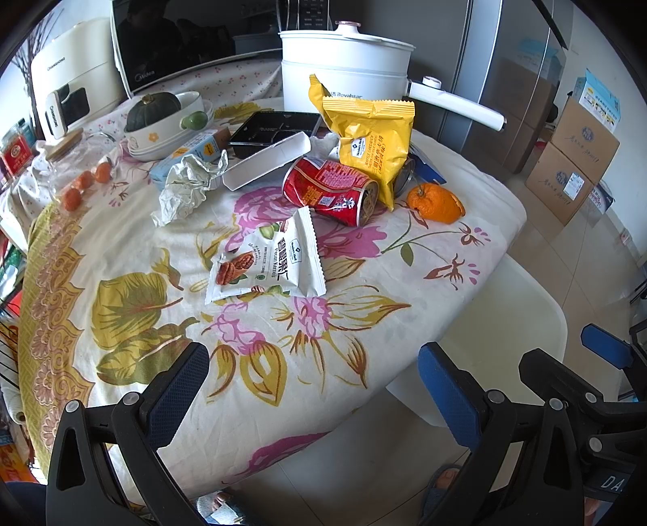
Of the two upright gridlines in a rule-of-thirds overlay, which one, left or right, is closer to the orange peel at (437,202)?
right

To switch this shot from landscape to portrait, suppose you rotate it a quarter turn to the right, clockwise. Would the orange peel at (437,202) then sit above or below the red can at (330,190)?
below

